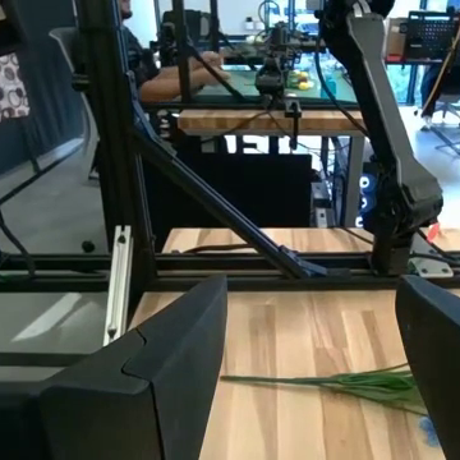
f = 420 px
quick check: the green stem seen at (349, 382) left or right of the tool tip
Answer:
I'm going with right.
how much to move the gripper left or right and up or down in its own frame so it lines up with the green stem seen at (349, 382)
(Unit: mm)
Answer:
Go 60 mm to the right and 257 mm down.
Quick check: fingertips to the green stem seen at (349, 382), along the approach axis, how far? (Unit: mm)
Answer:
The green stem seen at (349, 382): 260 mm.
